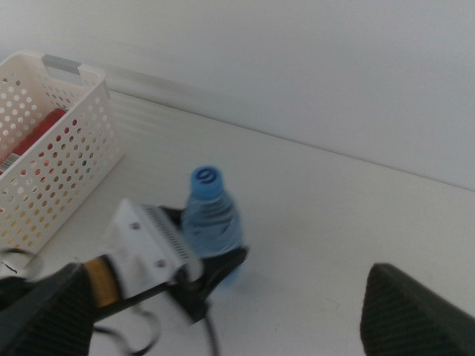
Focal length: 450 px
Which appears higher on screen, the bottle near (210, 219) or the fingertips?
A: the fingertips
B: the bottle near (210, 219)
B
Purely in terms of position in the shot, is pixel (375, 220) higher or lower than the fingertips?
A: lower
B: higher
B
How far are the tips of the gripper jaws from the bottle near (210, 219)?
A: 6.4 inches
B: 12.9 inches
B
